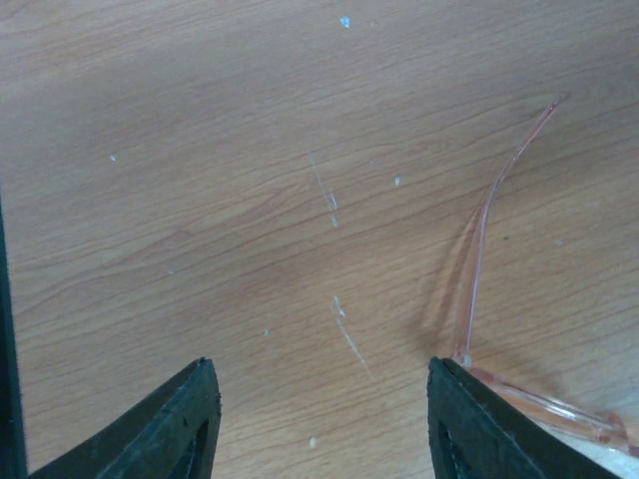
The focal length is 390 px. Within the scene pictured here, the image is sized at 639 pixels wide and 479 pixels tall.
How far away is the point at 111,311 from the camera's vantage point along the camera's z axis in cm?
20.2

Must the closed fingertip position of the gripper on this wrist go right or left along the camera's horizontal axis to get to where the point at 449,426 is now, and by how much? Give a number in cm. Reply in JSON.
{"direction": "right", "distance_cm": 2.6}

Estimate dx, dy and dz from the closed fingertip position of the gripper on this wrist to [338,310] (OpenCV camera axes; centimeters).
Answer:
(1.0, 0.0, 9.9)

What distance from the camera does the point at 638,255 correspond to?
0.19 m

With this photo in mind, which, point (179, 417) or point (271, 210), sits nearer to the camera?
point (179, 417)

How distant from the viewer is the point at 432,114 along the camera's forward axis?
21.7 cm

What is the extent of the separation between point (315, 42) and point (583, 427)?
0.803 ft

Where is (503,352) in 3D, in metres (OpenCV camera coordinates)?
(0.089, 0.053, 0.184)

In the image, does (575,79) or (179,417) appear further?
(575,79)

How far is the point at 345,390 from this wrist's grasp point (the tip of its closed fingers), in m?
0.10

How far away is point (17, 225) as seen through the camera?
0.22m

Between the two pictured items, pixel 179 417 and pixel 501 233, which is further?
pixel 501 233

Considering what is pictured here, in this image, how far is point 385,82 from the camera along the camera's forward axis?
0.22 metres

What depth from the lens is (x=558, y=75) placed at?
21.8 cm

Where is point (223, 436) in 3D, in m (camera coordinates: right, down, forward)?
(-0.044, 0.092, 0.183)

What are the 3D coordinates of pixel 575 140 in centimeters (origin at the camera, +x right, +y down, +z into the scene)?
(14.0, -5.4, 20.8)

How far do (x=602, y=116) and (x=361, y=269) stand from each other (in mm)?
157

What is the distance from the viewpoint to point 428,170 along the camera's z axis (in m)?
0.21

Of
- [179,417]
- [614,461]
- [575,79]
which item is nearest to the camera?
[179,417]

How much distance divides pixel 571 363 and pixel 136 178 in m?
0.24

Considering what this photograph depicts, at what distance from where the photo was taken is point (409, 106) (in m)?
0.22

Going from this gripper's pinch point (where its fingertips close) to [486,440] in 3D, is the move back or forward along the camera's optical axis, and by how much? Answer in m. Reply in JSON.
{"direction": "back", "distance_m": 0.031}

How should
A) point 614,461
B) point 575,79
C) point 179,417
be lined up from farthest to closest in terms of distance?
point 575,79, point 614,461, point 179,417

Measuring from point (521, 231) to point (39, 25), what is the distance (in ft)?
1.05

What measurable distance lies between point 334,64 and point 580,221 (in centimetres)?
15.9

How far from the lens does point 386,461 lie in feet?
0.58

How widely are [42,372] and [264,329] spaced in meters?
0.12
